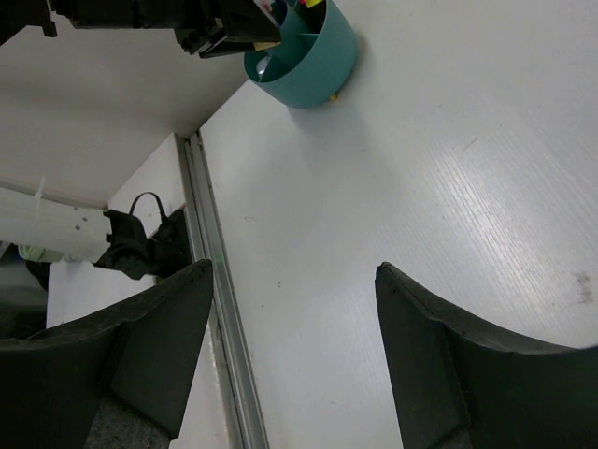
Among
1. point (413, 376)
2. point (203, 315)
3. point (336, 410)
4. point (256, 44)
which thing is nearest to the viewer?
point (413, 376)

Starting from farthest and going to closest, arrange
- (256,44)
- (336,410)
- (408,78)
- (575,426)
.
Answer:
(408,78) → (256,44) → (336,410) → (575,426)

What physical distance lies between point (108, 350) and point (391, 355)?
8.4 centimetres

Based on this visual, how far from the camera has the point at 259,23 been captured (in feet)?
1.316

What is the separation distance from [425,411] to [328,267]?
0.378 metres

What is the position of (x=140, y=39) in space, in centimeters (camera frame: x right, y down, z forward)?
(-27.7, -30.3, 60.4)

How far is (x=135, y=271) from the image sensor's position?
0.565 meters

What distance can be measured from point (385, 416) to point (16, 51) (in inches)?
28.69

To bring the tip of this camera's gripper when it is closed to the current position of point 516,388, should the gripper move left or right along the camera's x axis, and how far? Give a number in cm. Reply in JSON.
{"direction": "right", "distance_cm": 3.5}

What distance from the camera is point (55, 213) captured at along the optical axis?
1.554 feet

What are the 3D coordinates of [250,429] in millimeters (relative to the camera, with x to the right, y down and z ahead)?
(-73, 270, 474)

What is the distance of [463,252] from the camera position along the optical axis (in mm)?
370

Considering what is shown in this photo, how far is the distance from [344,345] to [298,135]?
12.23 inches

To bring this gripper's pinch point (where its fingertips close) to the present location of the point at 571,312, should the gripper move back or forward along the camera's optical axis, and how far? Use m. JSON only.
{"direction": "forward", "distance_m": 0.156}

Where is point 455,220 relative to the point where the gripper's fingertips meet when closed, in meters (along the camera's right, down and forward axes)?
(0.161, -0.021, 0.234)

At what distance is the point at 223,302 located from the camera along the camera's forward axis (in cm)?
56.5

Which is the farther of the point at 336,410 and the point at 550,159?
the point at 336,410

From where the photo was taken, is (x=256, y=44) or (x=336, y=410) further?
(x=256, y=44)

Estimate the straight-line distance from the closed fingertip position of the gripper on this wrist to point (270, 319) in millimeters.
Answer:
372

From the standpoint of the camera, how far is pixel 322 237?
1.582 ft

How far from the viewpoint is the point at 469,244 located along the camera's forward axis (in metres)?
0.369

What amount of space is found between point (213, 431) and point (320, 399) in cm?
18.3

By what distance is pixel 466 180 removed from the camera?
0.387m

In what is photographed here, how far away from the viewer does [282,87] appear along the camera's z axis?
0.483 meters

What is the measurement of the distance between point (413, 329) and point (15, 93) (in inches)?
30.41

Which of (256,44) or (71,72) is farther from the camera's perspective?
(71,72)

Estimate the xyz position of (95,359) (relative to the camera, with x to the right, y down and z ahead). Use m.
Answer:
(-0.040, 0.026, 0.068)
